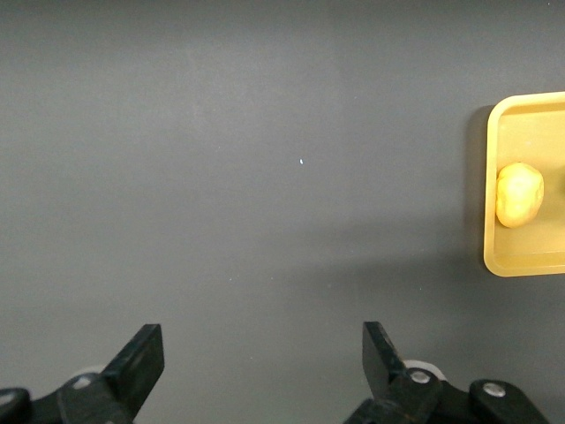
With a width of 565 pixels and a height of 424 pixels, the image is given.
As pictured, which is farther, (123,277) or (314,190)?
(123,277)

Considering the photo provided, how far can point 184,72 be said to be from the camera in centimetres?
49.7

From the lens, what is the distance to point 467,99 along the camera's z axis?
49.4 cm

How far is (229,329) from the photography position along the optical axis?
0.57m

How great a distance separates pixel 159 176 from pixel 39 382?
43.6 centimetres

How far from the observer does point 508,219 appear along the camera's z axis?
0.49 metres

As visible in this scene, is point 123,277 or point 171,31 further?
point 123,277

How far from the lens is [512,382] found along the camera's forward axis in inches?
22.74

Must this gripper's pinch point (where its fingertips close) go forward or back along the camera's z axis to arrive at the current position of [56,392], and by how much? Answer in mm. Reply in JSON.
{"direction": "back", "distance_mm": 62}

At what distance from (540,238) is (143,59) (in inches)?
25.99

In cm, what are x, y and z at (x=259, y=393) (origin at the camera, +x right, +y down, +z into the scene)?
(-4.4, 31.0, 59.4)

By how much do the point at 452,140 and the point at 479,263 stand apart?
20.1 centimetres

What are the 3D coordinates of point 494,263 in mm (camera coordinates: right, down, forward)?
(316, 72, 513)

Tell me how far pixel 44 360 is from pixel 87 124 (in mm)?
418

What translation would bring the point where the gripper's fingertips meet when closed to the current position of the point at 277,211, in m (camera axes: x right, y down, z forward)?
(-0.002, -0.069, 0.368)

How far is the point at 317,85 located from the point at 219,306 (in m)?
0.38

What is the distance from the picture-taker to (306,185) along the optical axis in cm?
52.4

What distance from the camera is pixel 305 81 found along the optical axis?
1.625 feet

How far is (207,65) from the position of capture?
0.49m

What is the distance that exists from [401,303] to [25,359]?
653 millimetres

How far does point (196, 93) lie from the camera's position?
19.77 inches

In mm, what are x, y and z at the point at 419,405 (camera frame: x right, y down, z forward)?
(37, 51, 92)

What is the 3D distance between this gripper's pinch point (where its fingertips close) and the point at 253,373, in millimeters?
473

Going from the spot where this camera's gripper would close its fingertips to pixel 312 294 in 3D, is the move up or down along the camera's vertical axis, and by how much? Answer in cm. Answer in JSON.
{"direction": "down", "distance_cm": 6.6}
